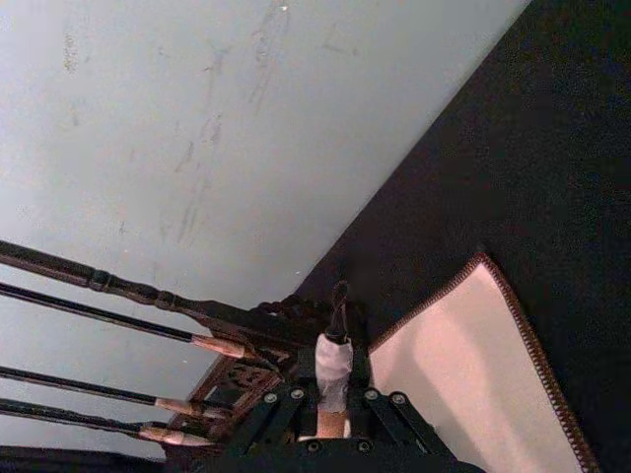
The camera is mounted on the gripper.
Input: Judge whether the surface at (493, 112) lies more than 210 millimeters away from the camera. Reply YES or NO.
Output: YES
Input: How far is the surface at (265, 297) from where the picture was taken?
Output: Approx. 519 millimeters
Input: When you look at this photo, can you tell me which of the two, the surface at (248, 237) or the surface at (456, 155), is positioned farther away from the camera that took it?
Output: The surface at (248, 237)
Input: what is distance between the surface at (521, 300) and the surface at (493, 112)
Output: Approx. 137 millimeters
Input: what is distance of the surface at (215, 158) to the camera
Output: Approx. 364 millimeters
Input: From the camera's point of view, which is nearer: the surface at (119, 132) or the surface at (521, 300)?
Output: The surface at (521, 300)
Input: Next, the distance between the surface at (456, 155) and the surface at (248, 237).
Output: Approx. 242 millimeters
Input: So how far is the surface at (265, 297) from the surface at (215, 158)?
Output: Approx. 221 millimeters
